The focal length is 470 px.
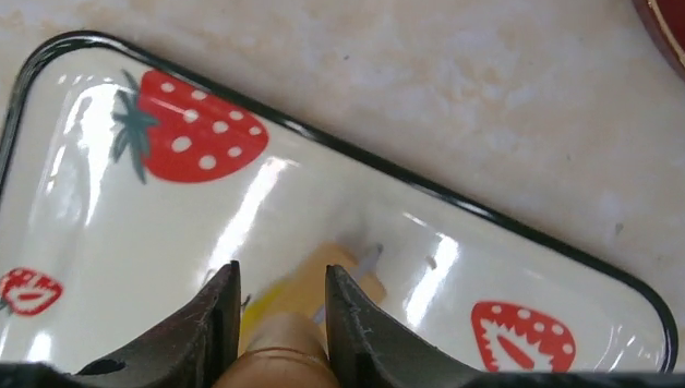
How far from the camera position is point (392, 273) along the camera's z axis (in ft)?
0.774

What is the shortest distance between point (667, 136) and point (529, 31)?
0.257 ft

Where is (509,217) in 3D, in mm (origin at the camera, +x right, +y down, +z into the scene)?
(78, 11, 231)

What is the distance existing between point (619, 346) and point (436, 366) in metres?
0.212

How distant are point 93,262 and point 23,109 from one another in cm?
8.4

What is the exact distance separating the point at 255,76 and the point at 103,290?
14.0 cm

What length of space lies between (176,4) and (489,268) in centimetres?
19.3

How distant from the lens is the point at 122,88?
8.59 inches

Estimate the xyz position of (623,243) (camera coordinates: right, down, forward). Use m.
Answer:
(0.132, 0.024, 0.234)

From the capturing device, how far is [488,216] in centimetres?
22.8

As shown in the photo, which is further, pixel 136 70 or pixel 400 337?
pixel 136 70

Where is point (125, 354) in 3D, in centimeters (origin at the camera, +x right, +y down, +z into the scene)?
(-3.7, 2.8, 7.7)

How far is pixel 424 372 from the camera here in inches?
2.84

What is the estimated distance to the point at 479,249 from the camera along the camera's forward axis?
232 millimetres

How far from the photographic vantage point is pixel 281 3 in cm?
21.2

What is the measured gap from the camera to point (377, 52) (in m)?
0.216

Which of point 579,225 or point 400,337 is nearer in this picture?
point 400,337

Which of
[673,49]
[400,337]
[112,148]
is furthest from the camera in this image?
[112,148]

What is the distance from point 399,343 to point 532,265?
0.548 ft

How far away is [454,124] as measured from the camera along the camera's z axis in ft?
0.730

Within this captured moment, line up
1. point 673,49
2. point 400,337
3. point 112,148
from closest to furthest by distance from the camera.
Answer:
1. point 400,337
2. point 673,49
3. point 112,148

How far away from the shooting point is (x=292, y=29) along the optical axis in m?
0.214

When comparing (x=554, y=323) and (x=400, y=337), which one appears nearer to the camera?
(x=400, y=337)
